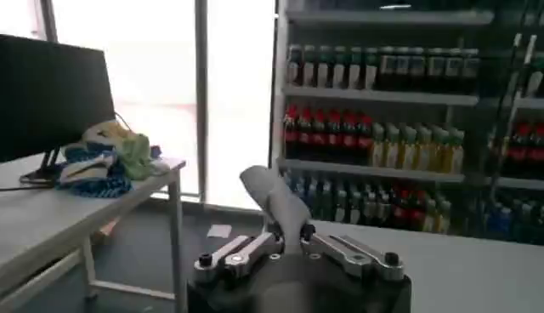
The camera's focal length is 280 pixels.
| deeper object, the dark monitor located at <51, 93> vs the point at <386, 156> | point at <386, 156> |
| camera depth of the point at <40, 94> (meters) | 0.83 |
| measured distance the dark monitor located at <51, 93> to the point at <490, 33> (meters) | 1.70 |
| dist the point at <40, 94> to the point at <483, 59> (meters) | 1.70 |
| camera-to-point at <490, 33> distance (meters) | 1.20 |
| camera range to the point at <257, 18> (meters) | 1.91 |
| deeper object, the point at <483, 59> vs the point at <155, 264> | point at <155, 264> |
